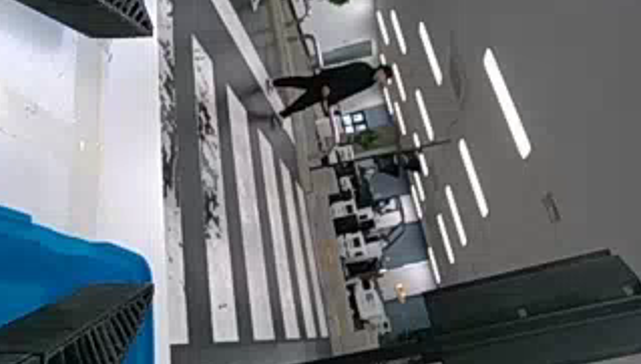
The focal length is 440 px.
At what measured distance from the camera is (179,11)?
10.404 feet

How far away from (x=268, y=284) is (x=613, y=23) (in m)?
3.195

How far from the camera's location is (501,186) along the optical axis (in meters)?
5.548

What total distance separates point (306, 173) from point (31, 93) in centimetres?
688.9

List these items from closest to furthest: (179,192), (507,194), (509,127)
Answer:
1. (179,192)
2. (509,127)
3. (507,194)

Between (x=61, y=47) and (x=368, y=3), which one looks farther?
(x=368, y=3)

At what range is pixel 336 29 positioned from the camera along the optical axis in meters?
7.454

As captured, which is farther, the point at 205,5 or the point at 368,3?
the point at 368,3

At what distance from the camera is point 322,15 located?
738.9cm

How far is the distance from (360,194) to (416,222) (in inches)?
47.43

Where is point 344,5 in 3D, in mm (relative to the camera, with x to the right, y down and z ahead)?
(415, -3059, 7384)

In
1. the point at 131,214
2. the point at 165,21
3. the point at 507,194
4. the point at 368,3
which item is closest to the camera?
the point at 131,214

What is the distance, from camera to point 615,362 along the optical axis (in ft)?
7.387

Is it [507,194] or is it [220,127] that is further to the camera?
[507,194]

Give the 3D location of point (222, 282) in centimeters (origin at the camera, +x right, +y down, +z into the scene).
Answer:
(-64.0, 65.0, 285.8)

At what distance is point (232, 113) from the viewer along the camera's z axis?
394.0 centimetres

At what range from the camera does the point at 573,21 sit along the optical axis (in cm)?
304.1

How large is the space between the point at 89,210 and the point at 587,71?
3424 millimetres

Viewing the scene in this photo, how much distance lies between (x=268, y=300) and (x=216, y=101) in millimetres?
1749

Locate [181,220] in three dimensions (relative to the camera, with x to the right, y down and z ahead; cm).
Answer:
(-78.4, 21.5, 246.7)

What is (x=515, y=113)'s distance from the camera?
14.730 feet

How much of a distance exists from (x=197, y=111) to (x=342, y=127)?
16.277ft

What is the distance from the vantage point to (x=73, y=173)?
0.478m
